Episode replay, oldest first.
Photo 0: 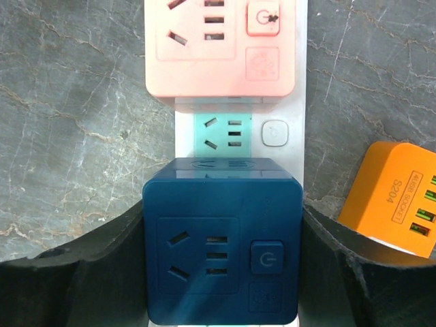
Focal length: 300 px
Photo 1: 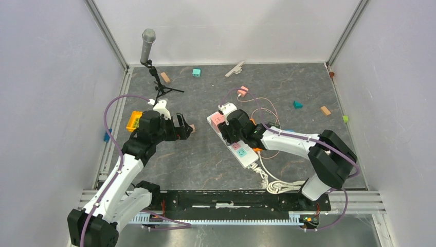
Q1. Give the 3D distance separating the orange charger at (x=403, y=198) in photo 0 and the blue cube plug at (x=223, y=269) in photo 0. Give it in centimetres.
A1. 12.8 cm

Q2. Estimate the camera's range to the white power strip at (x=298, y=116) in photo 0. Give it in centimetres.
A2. 17.3 cm

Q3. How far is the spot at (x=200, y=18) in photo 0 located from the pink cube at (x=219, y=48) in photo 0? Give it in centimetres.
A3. 1.3 cm

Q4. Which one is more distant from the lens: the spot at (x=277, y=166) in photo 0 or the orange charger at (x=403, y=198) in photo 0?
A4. the orange charger at (x=403, y=198) in photo 0

